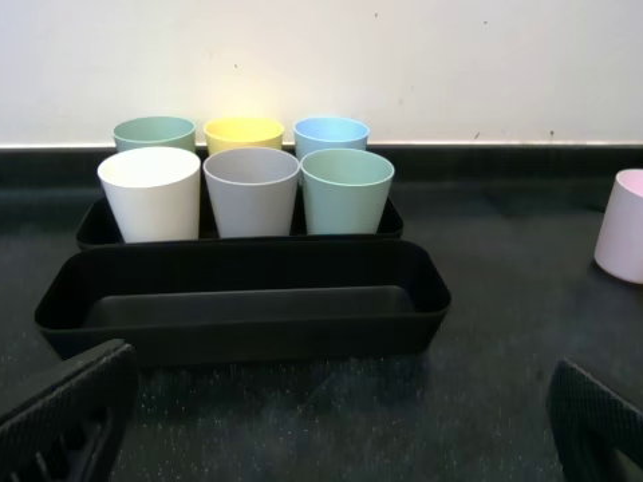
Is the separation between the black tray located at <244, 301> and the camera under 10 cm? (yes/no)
No.
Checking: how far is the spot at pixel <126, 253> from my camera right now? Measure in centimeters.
About 31.9 cm.
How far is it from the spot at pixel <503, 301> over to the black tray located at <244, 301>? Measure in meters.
About 0.213 m.
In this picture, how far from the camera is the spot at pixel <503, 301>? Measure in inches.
About 14.2 in.
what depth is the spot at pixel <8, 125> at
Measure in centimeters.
About 47.0 cm.
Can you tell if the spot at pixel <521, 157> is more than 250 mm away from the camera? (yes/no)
Yes.
